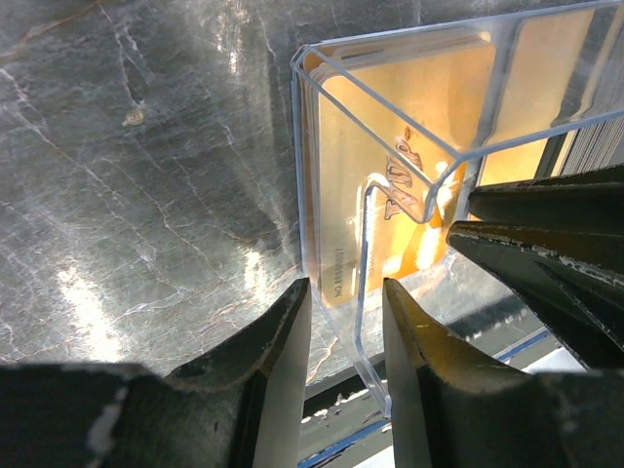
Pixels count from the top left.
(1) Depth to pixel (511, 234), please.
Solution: Depth: 4.9 inches.
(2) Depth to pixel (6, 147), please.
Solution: Depth: 3.8 inches.
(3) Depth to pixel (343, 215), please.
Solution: Depth: 5.5 inches.
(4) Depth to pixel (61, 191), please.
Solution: Depth: 4.2 inches.
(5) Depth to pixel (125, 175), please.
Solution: Depth: 4.4 inches.
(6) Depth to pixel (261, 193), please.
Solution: Depth: 5.3 inches.
